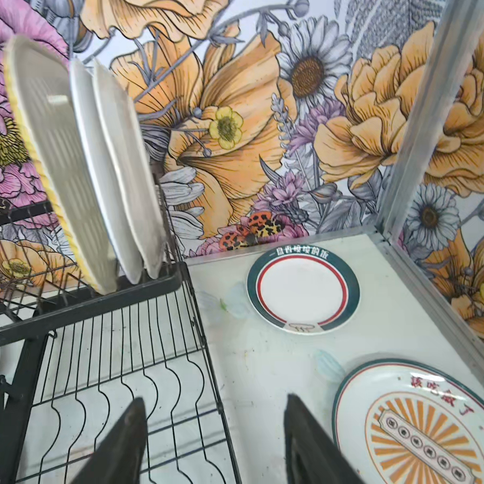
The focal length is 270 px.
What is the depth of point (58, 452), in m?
0.38
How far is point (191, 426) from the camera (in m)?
0.38
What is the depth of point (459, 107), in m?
0.43
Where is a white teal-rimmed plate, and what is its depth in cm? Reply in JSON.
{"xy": [302, 283], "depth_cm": 51.5}
